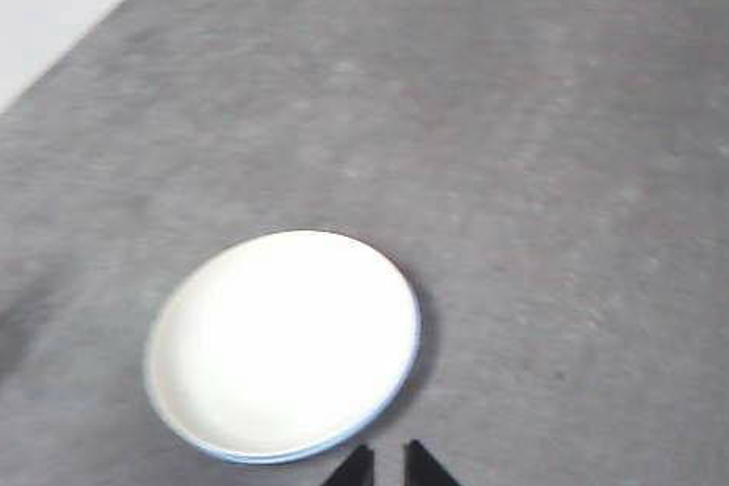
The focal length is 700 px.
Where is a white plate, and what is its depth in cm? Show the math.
Position in the image: (284, 345)
Opposite edges: (188, 439), (377, 251)
Apparent span = √((377 − 188)² + (439 − 251)²) = 267 px
Physical span ≈ 20.2 cm
Distance from the camera = focal length × physical span / apparent span = 700 × 20.2 / 267 = 53.0 cm
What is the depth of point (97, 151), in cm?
78.5
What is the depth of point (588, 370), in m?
0.49
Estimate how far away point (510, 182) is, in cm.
61.5
